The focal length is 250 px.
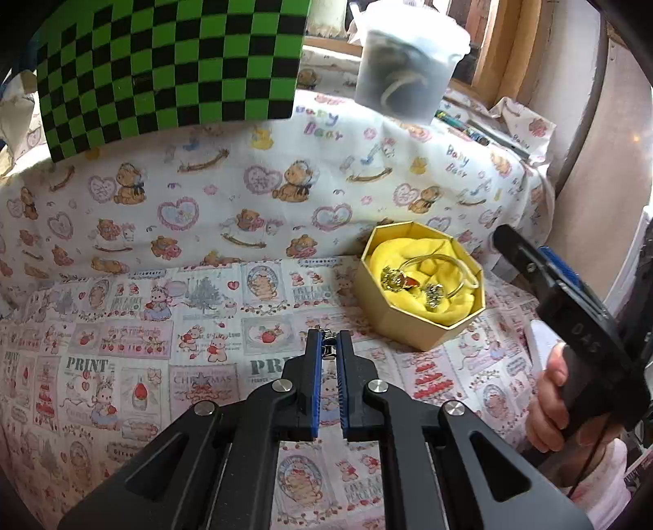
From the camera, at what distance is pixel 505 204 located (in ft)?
0.844

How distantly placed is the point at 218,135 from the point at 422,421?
0.595 feet

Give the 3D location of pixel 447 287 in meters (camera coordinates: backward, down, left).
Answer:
(-0.219, 0.015, -0.117)

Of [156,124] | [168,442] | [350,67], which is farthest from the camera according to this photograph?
[350,67]

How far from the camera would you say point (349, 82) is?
210 millimetres

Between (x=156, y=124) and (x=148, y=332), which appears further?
(x=148, y=332)

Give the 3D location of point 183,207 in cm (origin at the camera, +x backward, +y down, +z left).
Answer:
(-16.8, -5.1, 11.0)

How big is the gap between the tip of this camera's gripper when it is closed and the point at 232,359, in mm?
82

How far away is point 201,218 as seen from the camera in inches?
7.19

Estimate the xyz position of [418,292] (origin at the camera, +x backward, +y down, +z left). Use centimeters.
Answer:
(-22.3, 1.9, -8.8)

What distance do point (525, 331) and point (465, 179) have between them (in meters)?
0.205

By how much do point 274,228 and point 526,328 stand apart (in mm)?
318

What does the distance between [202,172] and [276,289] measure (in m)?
0.116

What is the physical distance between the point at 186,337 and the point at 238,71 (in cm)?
18.3

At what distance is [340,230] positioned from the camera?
0.763ft

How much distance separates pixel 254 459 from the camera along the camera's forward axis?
0.143ft

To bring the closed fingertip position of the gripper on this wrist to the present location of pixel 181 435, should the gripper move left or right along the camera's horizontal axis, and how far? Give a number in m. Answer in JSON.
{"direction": "left", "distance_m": 0.038}

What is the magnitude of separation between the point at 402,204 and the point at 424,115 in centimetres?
8.9

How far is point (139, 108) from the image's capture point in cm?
8.6

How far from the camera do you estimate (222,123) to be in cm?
12.9

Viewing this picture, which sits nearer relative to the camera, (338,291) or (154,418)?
(154,418)

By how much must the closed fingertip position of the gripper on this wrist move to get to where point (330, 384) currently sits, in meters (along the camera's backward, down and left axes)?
(-0.036, 0.045, -0.005)

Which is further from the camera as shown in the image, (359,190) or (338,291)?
(338,291)

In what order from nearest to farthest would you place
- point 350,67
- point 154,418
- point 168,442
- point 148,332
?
point 168,442, point 154,418, point 148,332, point 350,67

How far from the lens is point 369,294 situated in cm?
20.0

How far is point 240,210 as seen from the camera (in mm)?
188

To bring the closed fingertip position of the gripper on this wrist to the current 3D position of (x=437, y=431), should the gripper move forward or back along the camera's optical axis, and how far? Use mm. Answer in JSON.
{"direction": "back", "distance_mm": 73}
